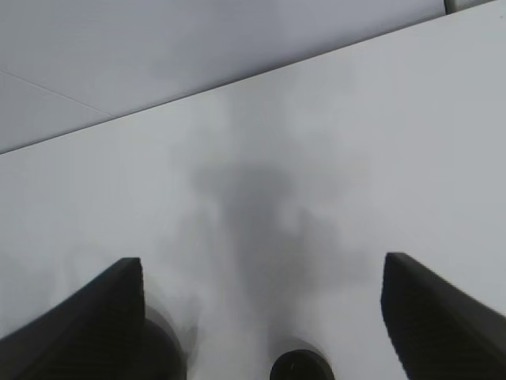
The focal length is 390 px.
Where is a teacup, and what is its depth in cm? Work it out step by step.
Location: (300, 368)
Opposite edges: (273, 364), (328, 364)
Span in the image = 328 - 273 = 55 px
Real span ~ 4.7 cm
Depth = focal length * real span / span in the image = 390 * 4.7 / 55 = 33.3 cm
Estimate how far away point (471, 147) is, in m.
0.333
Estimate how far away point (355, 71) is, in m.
0.402
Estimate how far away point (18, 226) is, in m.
0.604
